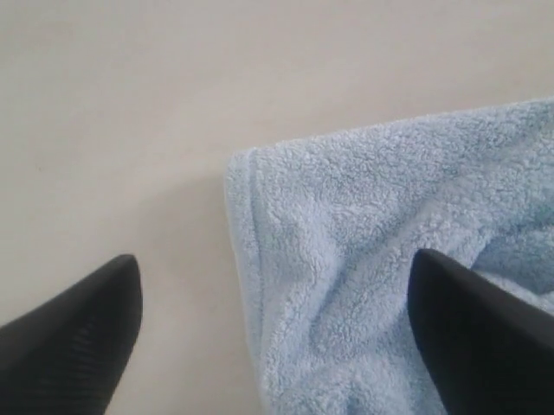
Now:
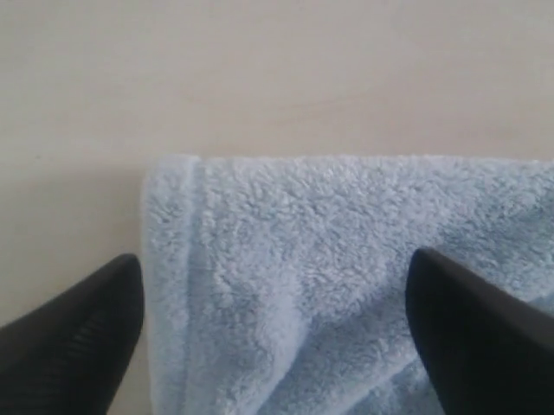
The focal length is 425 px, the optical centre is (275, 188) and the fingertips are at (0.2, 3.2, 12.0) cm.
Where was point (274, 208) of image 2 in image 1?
[300, 162]
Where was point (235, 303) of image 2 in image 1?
[284, 232]
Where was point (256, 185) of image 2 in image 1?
[288, 151]
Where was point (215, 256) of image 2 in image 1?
[266, 197]
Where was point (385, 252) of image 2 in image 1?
[394, 188]
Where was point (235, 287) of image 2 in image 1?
[281, 219]
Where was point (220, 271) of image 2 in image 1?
[270, 208]
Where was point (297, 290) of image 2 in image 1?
[330, 223]
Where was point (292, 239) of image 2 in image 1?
[318, 185]
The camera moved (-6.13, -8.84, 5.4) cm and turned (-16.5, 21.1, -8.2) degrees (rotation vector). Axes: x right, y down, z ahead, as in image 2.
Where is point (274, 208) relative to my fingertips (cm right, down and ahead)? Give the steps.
Match in image 1: (300, 162)
Lens distortion: small
Corrected for the turn = (300, 162) rotated by (16.5, -21.1, 8.2) degrees = (149, 20)
Parallax in y = 20 - 208 = -188 px
Pixels from centre = 20 - 188 = -168 px
Depth = (focal length · move down - pixels from centre · move ahead) / parallax = (425 · (-8.84) - (-168) · 5.4) / (-188) = (-3757 - (-907.2)) / (-188) = -2849.8 / (-188) = 15.2 cm
Right of the camera = (x - centre x) · depth / focal length = (274 - 275) · 15.2 / 425 = 0.0 cm
Down from the camera = (y - centre y) · depth / focal length = (208 - 188) · 15.2 / 425 = 0.7 cm
Offset = (right, down, depth) - fingertips = (0.0, 0.7, 15.2) - (0.2, 3.2, 12.0) = (-0.2, -2.5, 3.2) cm
Would the fingertips close on that exact spot? no
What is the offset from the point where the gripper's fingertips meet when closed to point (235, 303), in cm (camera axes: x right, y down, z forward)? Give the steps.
Match in image 1: (284, 232)
Lens distortion: small
Corrected for the turn = (284, 232) rotated by (16.5, -21.1, 8.2) degrees = (122, 95)
Parallax in y = 95 - 303 = -208 px
Pixels from centre = 95 - 188 = -93 px
Depth = (focal length · move down - pixels from centre · move ahead) / parallax = (425 · (-8.84) - (-93) · 5.4) / (-208) = (-3757 - (-502.2)) / (-208) = -3254.8 / (-208) = 15.6 cm
Right of the camera = (x - centre x) · depth / focal length = (235 - 275) · 15.6 / 425 = -1.5 cm
Down from the camera = (y - centre y) · depth / focal length = (303 - 188) · 15.6 / 425 = 4.2 cm
Offset = (right, down, depth) - fingertips = (-1.5, 4.2, 15.6) - (0.2, 3.2, 12.0) = (-1.7, 1.0, 3.6) cm
Would the fingertips close on that exact spot? no
